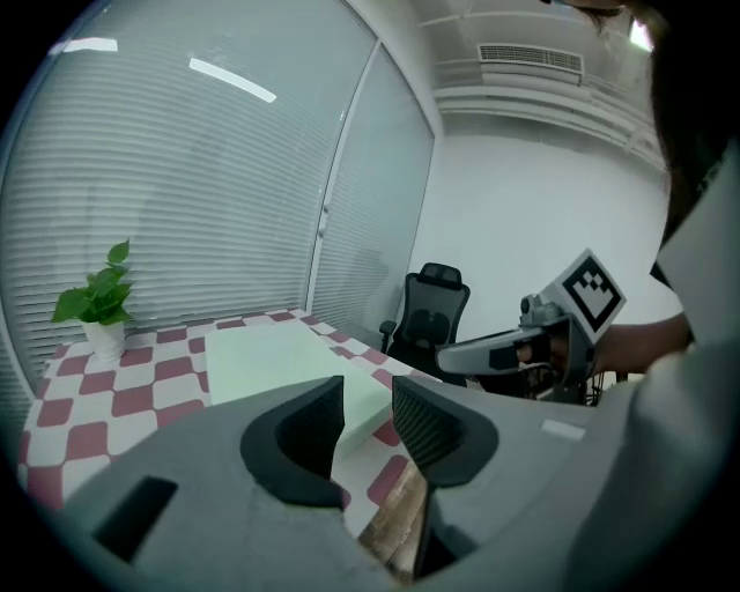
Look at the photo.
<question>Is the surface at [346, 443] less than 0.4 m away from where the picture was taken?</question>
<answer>Yes</answer>
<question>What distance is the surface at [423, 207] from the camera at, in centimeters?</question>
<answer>About 157.4 cm</answer>
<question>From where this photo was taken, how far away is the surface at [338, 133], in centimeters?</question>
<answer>About 60.3 cm</answer>
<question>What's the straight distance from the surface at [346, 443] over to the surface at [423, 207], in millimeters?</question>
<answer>About 1821 mm</answer>
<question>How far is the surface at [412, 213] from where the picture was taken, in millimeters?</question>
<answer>About 1417 mm</answer>
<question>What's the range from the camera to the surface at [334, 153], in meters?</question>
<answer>About 0.631 m</answer>
